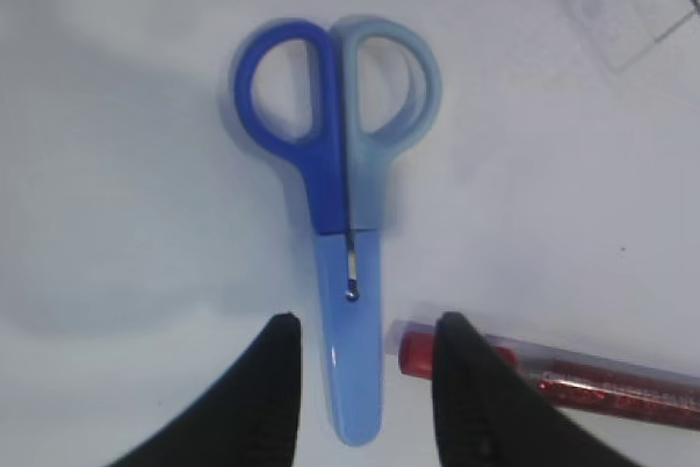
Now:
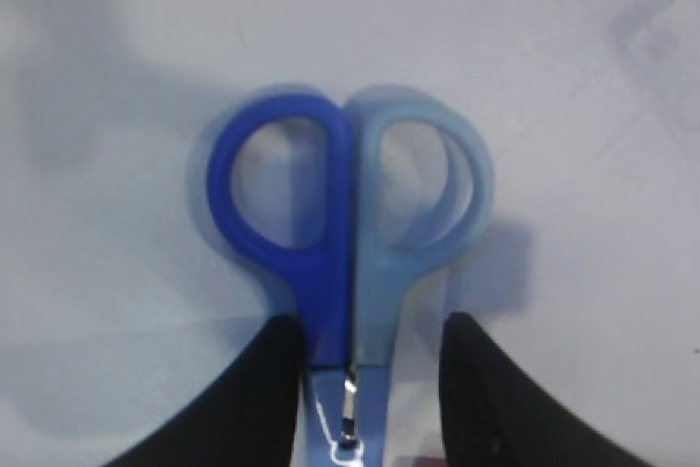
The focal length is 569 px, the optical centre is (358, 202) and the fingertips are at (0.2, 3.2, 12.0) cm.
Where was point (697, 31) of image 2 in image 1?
[618, 1]
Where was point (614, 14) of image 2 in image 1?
out of view
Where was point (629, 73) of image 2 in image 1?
[570, 27]
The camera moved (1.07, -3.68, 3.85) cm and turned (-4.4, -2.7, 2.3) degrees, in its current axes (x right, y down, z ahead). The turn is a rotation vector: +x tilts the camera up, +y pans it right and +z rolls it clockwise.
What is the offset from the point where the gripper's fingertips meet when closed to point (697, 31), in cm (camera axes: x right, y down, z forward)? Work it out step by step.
In image 1: (618, 1)
Lens distortion: small
With the camera's turn undone = (618, 1) rotated by (4.4, 2.7, -2.3) degrees = (650, -67)
Disparity in y = -67 - 31 = -98 px
Pixels from centre = -67 - 202 = -269 px
Depth = (focal length * move down - pixels from centre * move ahead) / disparity = (569 * (-3.68) - (-269) * 3.85) / (-98) = (-2093.92 - (-1035.65)) / (-98) = -1058.27 / (-98) = 10.8 cm
Right of the camera = (x - centre x) * depth / focal length = (697 - 358) * 10.8 / 569 = 6.4 cm
Down from the camera = (y - centre y) * depth / focal length = (31 - 202) * 10.8 / 569 = -3.2 cm
From the fingertips = (right, down, depth) - fingertips = (6.4, -3.2, 10.8) - (0.2, 3.2, 12.0) = (6.2, -6.4, -1.2) cm
Between the fingers? no
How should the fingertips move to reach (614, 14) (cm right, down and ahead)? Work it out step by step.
In image 1: out of view, so can't triangulate
Depth: about 10.6 cm
Right of the camera = (x - centre x) * depth / focal length = (614 - 358) * 10.6 / 569 = 4.8 cm
Down from the camera = (y - centre y) * depth / focal length = (14 - 202) * 10.6 / 569 = -3.5 cm
From the fingertips = (right, down, depth) - fingertips = (4.8, -3.5, 10.6) - (0.2, 3.2, 12.0) = (4.6, -6.7, -1.4) cm
Between the fingers? no
